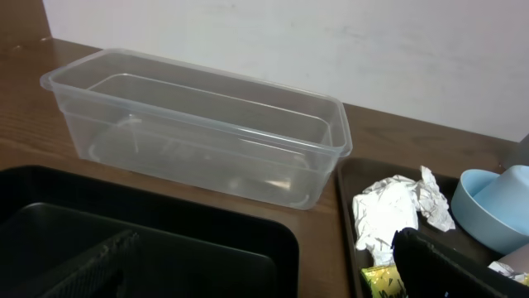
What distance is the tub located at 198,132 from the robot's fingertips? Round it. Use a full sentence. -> The tub located at 198,132 lies roughly 18 centimeters from the fingertips.
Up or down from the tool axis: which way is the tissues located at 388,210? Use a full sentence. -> In the end effector's frame, pointing straight at the tissues located at 388,210 requires the gripper to move down.
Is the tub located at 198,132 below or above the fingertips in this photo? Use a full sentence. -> In the photo, the tub located at 198,132 is above the fingertips.
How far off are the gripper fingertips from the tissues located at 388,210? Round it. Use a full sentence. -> The gap between the jaw tips and the tissues located at 388,210 is about 24 centimeters.
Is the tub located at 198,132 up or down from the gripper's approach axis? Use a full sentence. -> In gripper coordinates, pointing straight at the tub located at 198,132 requires the gripper to move down.
